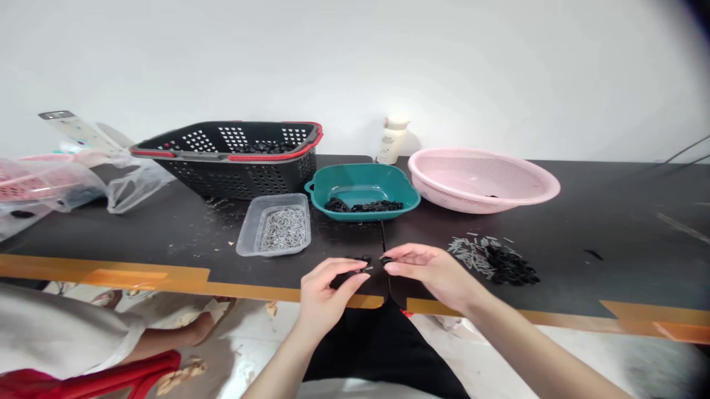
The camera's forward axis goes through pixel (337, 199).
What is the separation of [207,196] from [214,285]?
1.008 ft

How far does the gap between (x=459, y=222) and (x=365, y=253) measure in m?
0.26

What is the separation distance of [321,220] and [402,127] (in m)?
0.40

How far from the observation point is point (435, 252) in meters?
0.24

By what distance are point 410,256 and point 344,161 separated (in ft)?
1.62

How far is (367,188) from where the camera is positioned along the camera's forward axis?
460 mm

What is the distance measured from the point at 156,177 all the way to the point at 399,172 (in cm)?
66.0

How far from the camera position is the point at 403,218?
480 millimetres

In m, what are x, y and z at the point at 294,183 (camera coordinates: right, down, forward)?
(-0.098, -0.049, 0.399)

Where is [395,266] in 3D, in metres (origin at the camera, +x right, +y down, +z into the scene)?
(0.073, 0.112, 0.223)

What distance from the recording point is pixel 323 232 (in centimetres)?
37.1

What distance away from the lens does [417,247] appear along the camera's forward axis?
0.802ft

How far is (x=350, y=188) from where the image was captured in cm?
46.3

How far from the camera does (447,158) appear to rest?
47.4 centimetres

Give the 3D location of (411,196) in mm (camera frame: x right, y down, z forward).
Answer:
(154, -9, 368)

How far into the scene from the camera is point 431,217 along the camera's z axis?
0.45 m

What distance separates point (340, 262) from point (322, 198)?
0.744ft

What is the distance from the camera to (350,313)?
0.49m
